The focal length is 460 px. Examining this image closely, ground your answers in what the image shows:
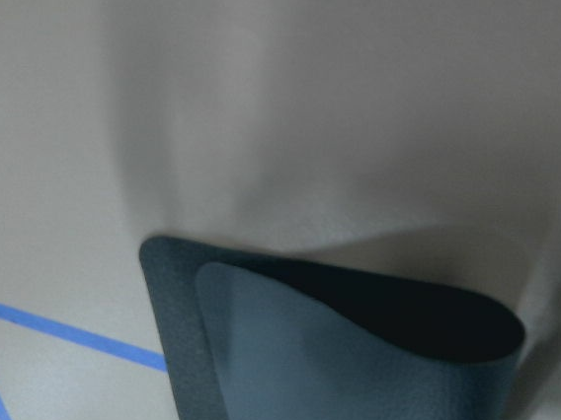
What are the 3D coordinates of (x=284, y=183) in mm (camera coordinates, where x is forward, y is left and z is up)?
(113, -1, 6)

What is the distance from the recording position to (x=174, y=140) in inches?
4.61

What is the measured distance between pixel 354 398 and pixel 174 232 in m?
0.068

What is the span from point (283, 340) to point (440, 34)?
88mm

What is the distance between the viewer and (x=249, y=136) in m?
0.108

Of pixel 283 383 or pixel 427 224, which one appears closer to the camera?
pixel 427 224

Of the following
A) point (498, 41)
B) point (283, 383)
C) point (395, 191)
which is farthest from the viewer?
point (283, 383)

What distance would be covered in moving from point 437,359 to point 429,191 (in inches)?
1.52

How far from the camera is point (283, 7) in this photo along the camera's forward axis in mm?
90

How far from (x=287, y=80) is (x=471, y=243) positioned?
56 mm

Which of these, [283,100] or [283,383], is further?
[283,383]

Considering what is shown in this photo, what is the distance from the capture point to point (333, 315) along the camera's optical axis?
0.372 ft

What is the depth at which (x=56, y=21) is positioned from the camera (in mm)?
111

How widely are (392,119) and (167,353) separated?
0.397 ft

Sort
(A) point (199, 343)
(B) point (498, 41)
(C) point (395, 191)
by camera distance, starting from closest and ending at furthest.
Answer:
(B) point (498, 41)
(C) point (395, 191)
(A) point (199, 343)

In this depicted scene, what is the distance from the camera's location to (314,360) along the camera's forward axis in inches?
4.85

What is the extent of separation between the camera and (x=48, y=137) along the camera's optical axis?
0.132m

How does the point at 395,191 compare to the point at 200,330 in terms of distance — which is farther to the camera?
the point at 200,330

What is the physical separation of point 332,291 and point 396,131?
0.045m

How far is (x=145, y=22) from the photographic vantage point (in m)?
0.103

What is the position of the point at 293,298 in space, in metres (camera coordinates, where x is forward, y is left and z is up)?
(0.121, -0.004, -0.024)

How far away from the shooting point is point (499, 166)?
93 millimetres

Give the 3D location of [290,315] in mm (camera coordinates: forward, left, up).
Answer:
(124, -3, -29)
